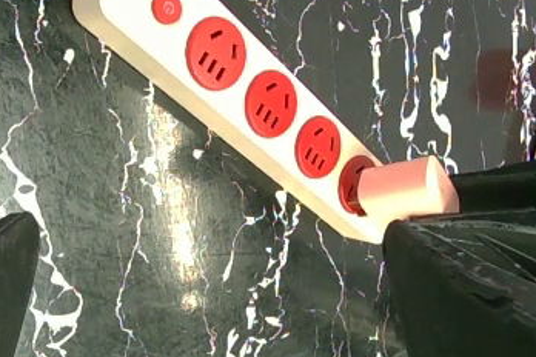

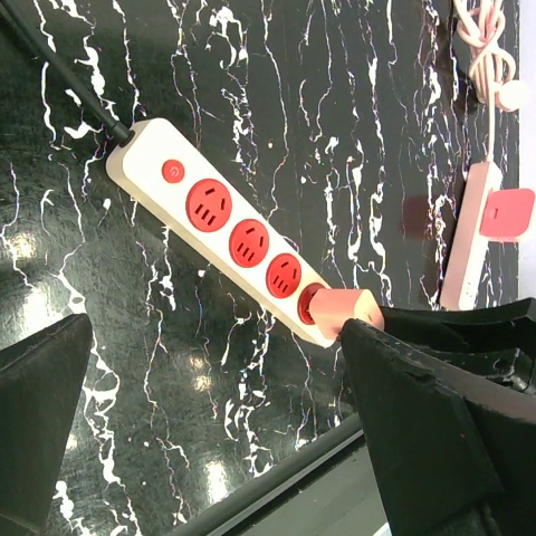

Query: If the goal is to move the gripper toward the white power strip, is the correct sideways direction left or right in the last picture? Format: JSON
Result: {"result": "left"}
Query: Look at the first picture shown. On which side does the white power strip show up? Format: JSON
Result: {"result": "left"}
